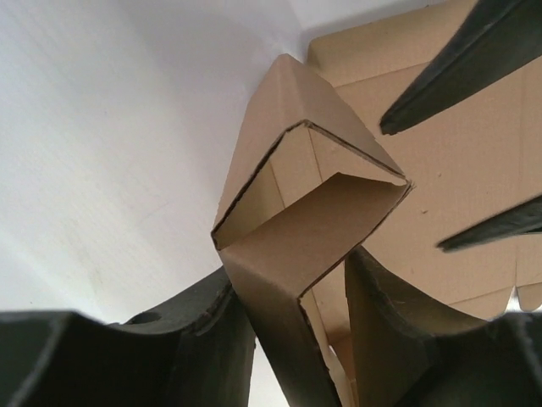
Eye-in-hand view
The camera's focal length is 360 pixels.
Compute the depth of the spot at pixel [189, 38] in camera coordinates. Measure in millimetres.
around 191 millimetres
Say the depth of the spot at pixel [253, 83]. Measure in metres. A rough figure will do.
around 0.20 metres
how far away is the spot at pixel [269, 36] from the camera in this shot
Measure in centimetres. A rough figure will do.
around 19 centimetres
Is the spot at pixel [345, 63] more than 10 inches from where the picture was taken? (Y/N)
N
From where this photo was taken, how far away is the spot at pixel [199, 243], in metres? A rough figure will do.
around 0.25 metres
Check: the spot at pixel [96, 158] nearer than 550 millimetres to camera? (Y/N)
Y
